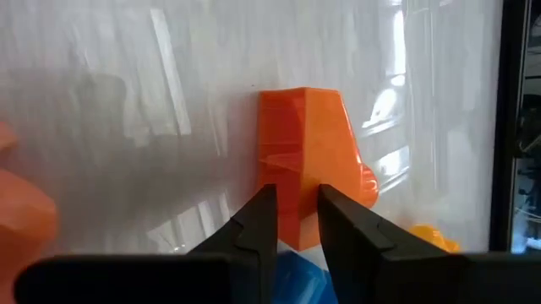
end effector lateral offset to the orange block at (308, 143) ... 4 mm right
Aim at the orange block at (308, 143) image vertical direction ... up
distance, fingertips to the blue block at (296, 270) ... 36 mm
